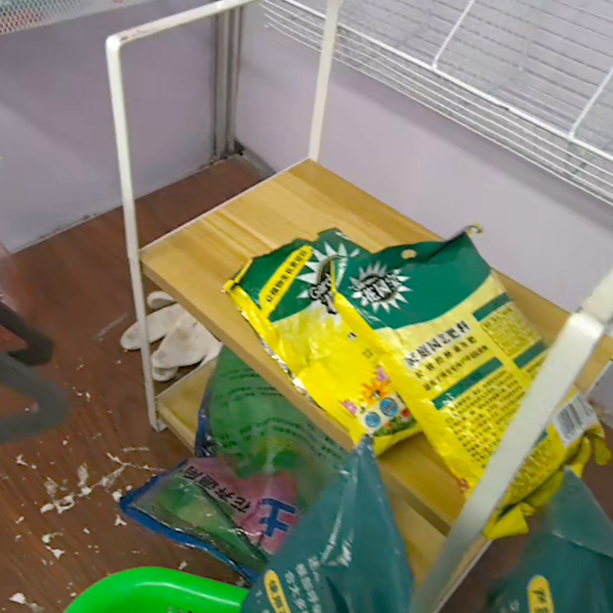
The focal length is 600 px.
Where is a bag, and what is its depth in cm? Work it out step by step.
Pixel: (281, 289)
Opposite edges: (278, 248), (409, 435)
Apparent size = √((409 - 278)² + (435 - 248)²) = 228 px
Physical size ≈ 13.2 cm
Distance from the camera = focal length × physical size / apparent size = 600 × 13.2 / 228 = 34.7 cm
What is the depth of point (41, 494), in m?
0.548
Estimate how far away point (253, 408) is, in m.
0.482
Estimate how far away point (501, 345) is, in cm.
32.8
